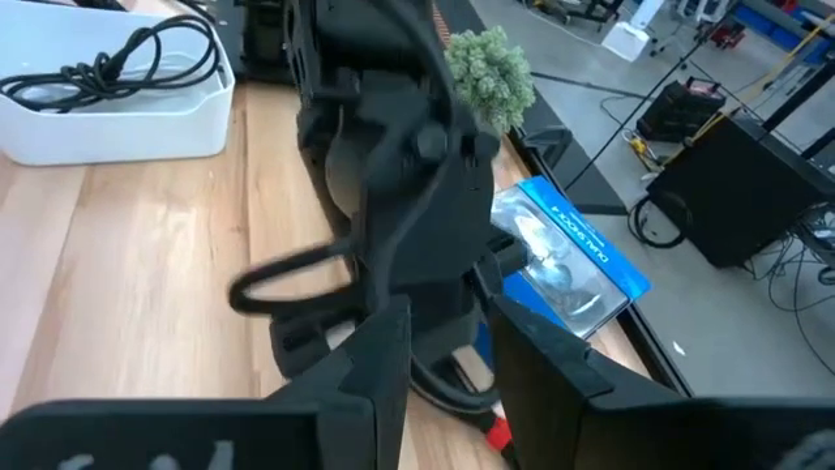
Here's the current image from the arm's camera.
Still short of the shallow white plastic bin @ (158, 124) after the jaws advance 6 inches straight ahead? (yes/no)
Yes
Please report the up or down distance, in the wrist camera image, between the gripper's pointing line and the shallow white plastic bin. Reply in plain English.
The end-effector-frame vertical offset from the gripper line to the shallow white plastic bin comes out to 0.7 inches up.
